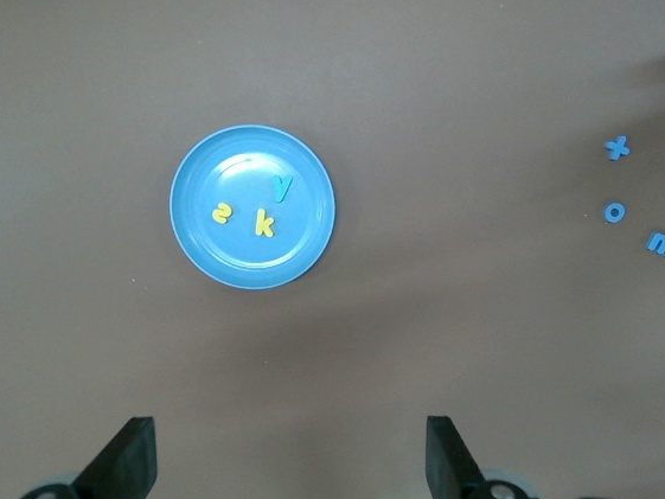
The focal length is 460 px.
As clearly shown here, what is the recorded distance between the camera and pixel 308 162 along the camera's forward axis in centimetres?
55.1

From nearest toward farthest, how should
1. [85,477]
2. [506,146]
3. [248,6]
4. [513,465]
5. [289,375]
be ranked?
[85,477] → [248,6] → [506,146] → [289,375] → [513,465]

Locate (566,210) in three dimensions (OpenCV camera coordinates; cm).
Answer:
(29.8, -5.0, 59.0)

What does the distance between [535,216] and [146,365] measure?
54.4cm

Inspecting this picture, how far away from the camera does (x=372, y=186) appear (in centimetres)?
57.4

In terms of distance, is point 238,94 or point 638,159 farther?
point 638,159

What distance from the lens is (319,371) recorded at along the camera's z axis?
615mm

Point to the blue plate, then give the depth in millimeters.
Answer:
(205, 171), 553 millimeters

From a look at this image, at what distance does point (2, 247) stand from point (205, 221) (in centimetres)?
26.3

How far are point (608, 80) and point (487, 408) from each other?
449 millimetres

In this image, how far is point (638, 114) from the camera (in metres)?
0.573

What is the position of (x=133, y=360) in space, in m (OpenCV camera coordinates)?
(-0.265, 0.148, 0.601)

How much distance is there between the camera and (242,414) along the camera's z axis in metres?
0.622

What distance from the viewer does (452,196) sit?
22.86 inches

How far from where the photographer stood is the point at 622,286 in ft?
2.009

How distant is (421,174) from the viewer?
1.885 ft

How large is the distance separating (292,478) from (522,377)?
13.75 inches

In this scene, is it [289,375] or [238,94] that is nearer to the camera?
[238,94]
